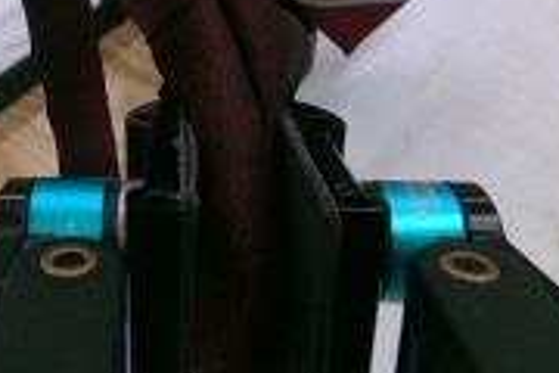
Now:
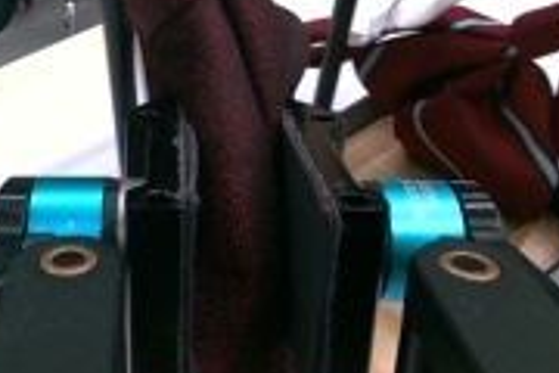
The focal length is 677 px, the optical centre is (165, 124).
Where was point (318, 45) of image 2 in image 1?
out of view
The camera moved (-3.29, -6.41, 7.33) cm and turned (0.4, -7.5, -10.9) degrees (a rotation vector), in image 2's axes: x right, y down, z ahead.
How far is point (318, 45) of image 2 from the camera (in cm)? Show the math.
Match in image 1: out of view, so can't triangulate
Depth by eye ≈ 26.4 cm
